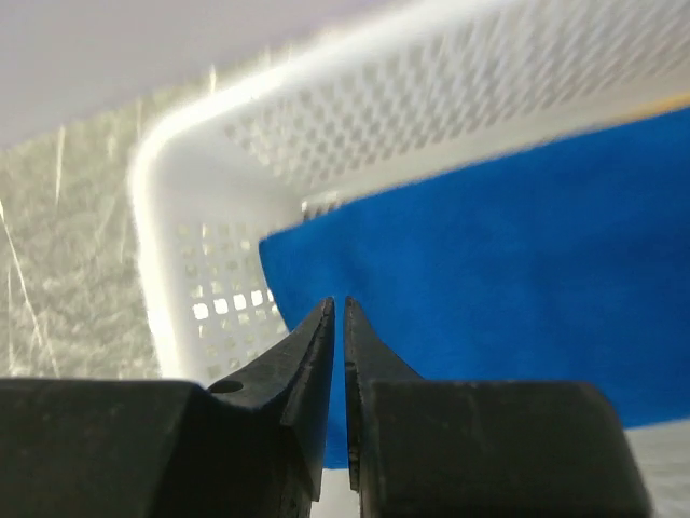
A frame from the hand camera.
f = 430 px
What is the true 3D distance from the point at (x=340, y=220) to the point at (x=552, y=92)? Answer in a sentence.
Going straight from the point at (x=340, y=220) to the point at (x=552, y=92) covers 130 millimeters.

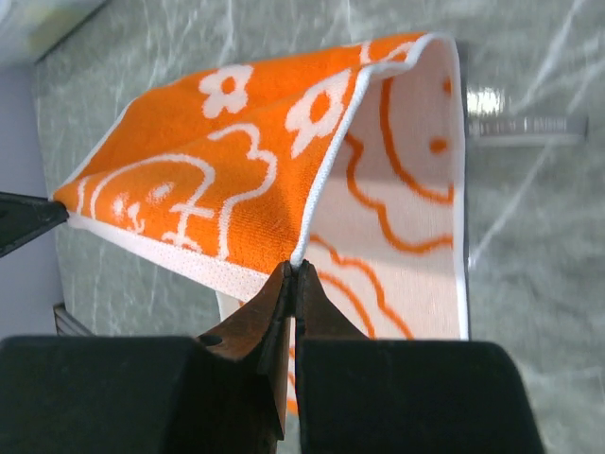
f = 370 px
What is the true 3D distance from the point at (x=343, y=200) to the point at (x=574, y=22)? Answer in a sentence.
Going straight from the point at (x=343, y=200) to the point at (x=574, y=22) covers 160 millimeters.

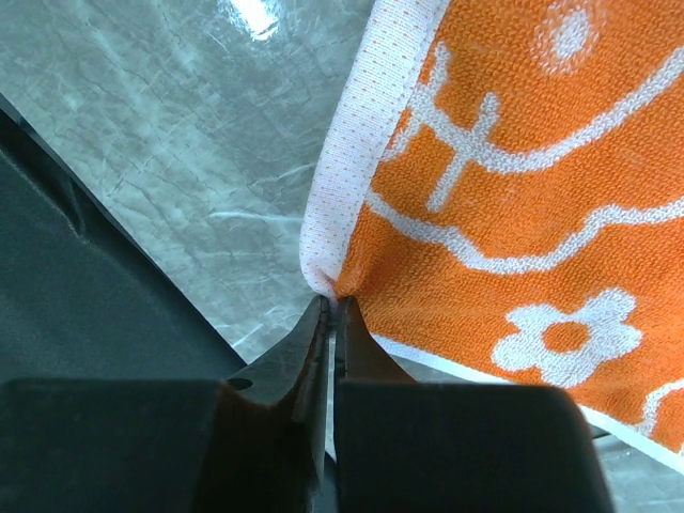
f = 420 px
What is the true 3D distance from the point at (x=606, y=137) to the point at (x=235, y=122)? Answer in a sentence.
Going straight from the point at (x=606, y=137) to the point at (x=235, y=122) covers 103 millimeters.

